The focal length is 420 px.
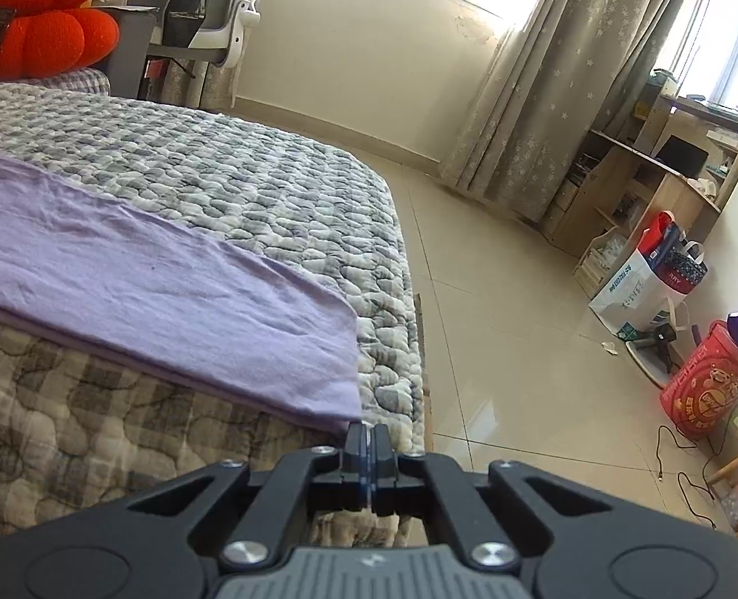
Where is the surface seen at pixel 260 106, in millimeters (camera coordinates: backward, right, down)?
(-2142, -606, -1096)

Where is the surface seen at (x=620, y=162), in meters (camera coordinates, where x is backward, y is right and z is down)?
(-1.960, 1.393, -0.791)

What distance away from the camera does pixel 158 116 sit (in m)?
0.412

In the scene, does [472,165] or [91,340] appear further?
[472,165]

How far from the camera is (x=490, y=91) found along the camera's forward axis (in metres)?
1.914

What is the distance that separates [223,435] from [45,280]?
110 millimetres

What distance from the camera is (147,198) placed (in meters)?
0.254

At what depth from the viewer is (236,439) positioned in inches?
5.62

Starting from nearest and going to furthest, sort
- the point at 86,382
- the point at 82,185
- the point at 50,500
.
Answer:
1. the point at 50,500
2. the point at 86,382
3. the point at 82,185

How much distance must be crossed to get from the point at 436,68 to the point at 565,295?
1420 millimetres

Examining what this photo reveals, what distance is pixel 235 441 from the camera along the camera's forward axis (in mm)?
142

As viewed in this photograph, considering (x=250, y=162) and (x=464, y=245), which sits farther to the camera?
(x=464, y=245)

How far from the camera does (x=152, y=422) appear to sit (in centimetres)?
13.3

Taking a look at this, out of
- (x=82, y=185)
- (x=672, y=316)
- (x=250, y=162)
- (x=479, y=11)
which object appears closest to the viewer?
(x=82, y=185)

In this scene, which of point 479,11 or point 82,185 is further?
point 479,11

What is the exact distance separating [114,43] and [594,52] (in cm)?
223.2

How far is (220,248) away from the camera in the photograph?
0.223 metres

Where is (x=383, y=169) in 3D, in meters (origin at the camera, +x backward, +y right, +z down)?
(-2.099, 0.075, -0.670)

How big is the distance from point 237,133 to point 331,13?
6.668 ft

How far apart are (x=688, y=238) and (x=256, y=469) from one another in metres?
2.020

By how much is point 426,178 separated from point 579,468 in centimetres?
184.3

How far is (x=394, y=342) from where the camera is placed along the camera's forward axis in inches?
9.07

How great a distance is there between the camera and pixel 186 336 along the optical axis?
0.157 meters
